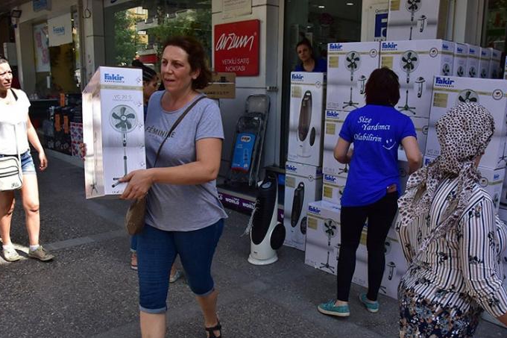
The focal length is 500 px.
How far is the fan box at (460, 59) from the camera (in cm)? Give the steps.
Opposite edges: (461, 43), (458, 76)
True size ≈ 26.4 cm
Apparent size = sqrt((461 - 458)^2 + (76 - 43)^2) = 33 px
Depth = focal length * true size / apparent size = 500 * 26.4 / 33 = 400.0 cm
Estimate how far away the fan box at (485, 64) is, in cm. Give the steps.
Opposite edges: (486, 47), (483, 78)
True size ≈ 26.1 cm
Apparent size = sqrt((486 - 483)^2 + (78 - 47)^2) = 31 px
Depth = focal length * true size / apparent size = 500 * 26.1 / 31 = 421.0 cm
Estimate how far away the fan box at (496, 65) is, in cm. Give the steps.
Opposite edges: (496, 49), (494, 78)
True size ≈ 26.5 cm
Apparent size = sqrt((496 - 494)^2 + (78 - 49)^2) = 29 px
Depth = focal length * true size / apparent size = 500 * 26.5 / 29 = 456.9 cm
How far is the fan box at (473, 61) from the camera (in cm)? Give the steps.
Opposite edges: (473, 45), (472, 77)
True size ≈ 26.5 cm
Apparent size = sqrt((473 - 472)^2 + (77 - 45)^2) = 32 px
Depth = focal length * true size / apparent size = 500 * 26.5 / 32 = 414.1 cm
